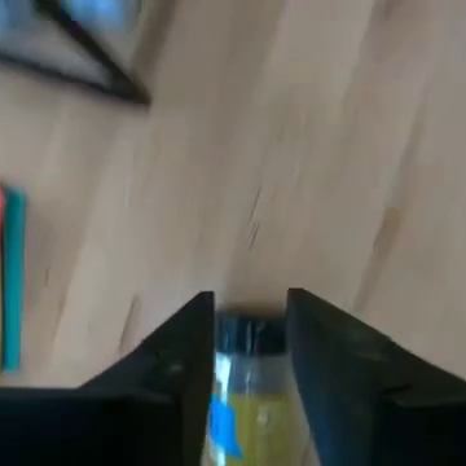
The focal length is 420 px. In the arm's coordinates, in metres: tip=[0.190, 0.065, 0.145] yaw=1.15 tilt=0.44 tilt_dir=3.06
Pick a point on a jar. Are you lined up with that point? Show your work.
Jar: pixel (244, 387)
Where the gripper would land: (264, 283)
Error right in the picture ≈ -0.009 m
Error up in the picture ≈ -0.052 m
Picture right, in the arm's axes = (cos(yaw), sin(yaw)) = (cos(1.15), sin(1.15)) = (0.408, 0.913)
Picture up, in the arm's axes = (-sin(yaw), cos(yaw)) = (-0.913, 0.408)
Move = error right × picture right + error up × picture up = -0.009 × (0.408, 0.913) + (-0.052) × (-0.913, 0.408) = (0.044, -0.029) m
Target = tip + move = (0.190, 0.065) + (0.044, -0.029) = (0.234, 0.036) m
Distance to move = √(0.044² + (-0.029)²) = 0.053 m
Lined up (within 0.02 m)? 0.053 ≥ 0.02, so no
